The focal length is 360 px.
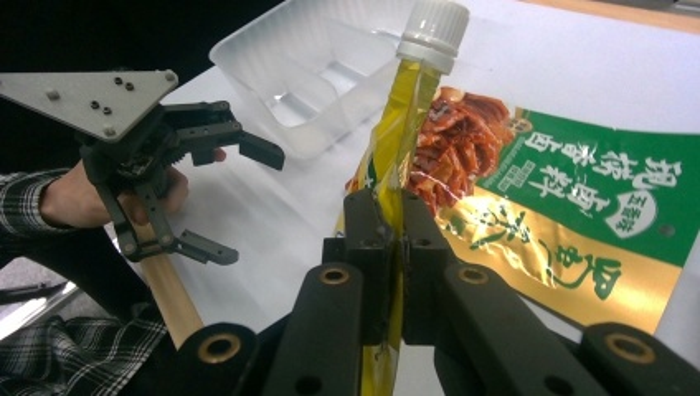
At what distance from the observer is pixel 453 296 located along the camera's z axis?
66mm

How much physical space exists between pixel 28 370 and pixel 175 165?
0.762 ft

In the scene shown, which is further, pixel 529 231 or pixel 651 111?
pixel 651 111

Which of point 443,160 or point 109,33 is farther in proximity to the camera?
point 109,33

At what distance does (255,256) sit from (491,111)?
0.251 m

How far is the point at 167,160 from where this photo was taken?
0.887 ft

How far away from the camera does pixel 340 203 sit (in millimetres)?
323

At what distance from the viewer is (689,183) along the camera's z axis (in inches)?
9.12

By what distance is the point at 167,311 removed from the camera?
0.301m

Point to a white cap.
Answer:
(433, 28)

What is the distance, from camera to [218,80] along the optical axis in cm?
52.1

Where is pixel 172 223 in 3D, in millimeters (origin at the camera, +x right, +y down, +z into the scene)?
(-179, 27, 363)

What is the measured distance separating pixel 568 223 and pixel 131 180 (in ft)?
1.005

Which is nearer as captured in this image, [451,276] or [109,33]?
[451,276]

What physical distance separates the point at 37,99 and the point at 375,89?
0.854 feet

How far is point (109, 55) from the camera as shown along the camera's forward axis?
1094 millimetres

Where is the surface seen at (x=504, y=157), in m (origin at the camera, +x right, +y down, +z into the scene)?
(0.126, -0.033, 0.292)

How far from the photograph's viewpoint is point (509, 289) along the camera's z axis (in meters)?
0.066
